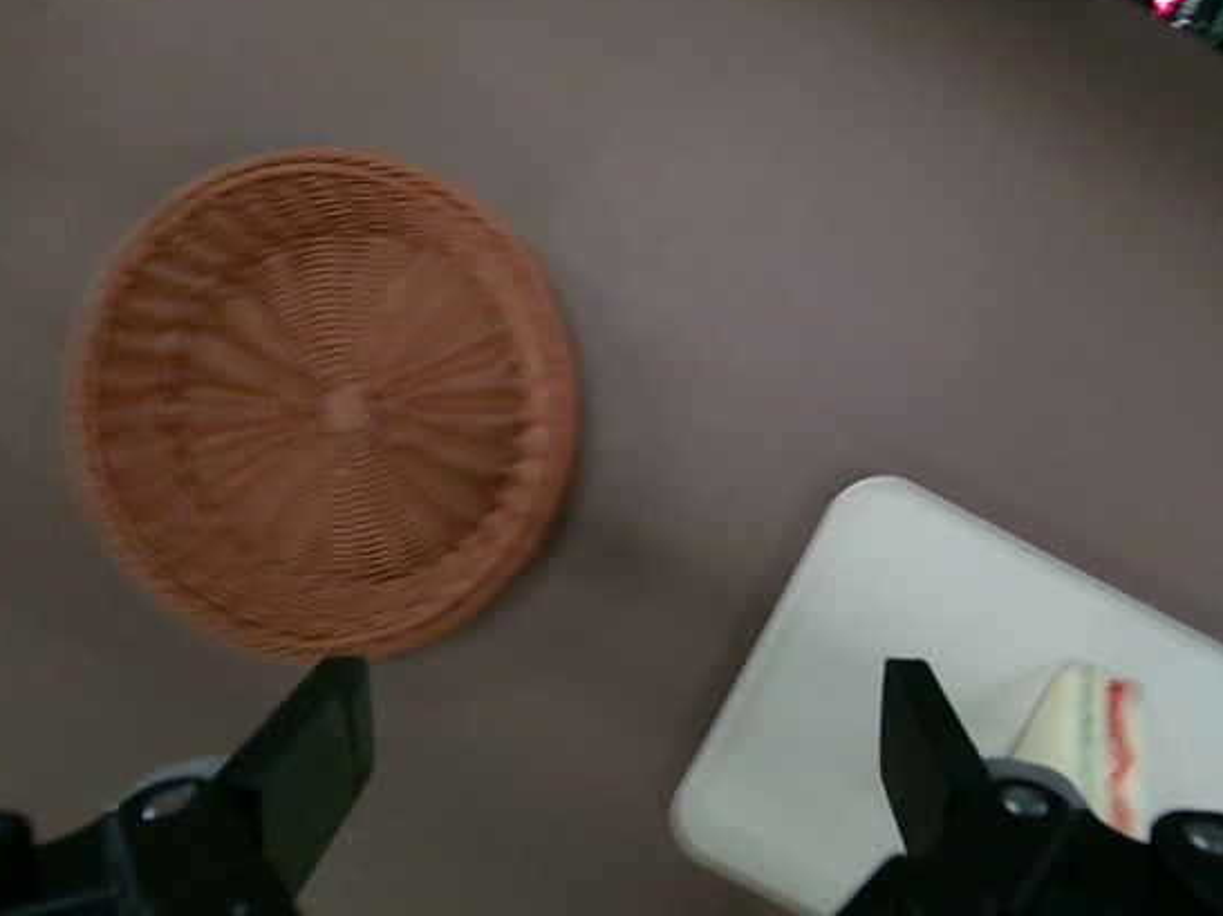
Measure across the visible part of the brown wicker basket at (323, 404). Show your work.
True size ≈ 29.2 cm
Opposite edges: (72, 405), (579, 405)
Apparent size = 579 - 72 = 507 px
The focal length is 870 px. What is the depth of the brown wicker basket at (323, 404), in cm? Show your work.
Distance from the camera = focal length × true size / apparent size = 870 × 29.2 / 507 = 50.1 cm
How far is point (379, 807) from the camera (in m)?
0.55
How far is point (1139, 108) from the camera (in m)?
0.54
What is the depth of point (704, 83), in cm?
54.1
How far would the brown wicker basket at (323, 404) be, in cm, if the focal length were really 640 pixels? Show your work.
Distance from the camera = focal length × true size / apparent size = 640 × 29.2 / 507 = 36.9 cm
